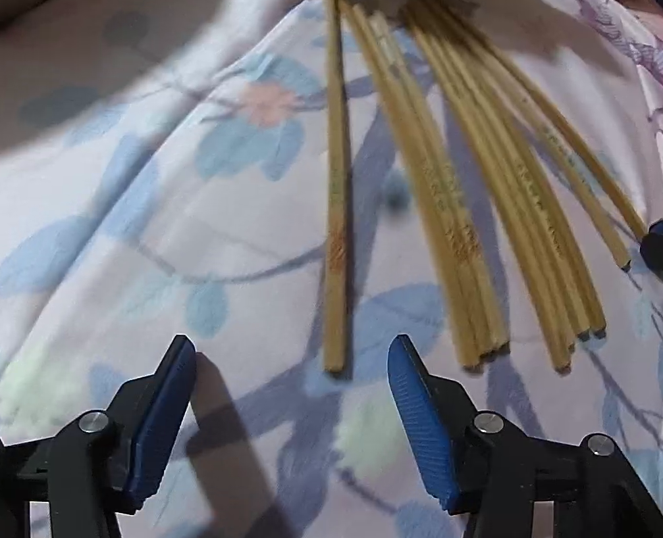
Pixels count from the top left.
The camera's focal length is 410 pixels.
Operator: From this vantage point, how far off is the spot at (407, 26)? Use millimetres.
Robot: 199mm
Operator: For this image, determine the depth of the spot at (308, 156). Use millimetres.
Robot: 156mm
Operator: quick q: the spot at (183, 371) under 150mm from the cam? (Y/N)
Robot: Y
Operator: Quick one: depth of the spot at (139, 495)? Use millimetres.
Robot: 61mm
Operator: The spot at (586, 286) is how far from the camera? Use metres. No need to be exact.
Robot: 0.15m
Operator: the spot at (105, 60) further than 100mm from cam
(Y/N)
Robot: Y
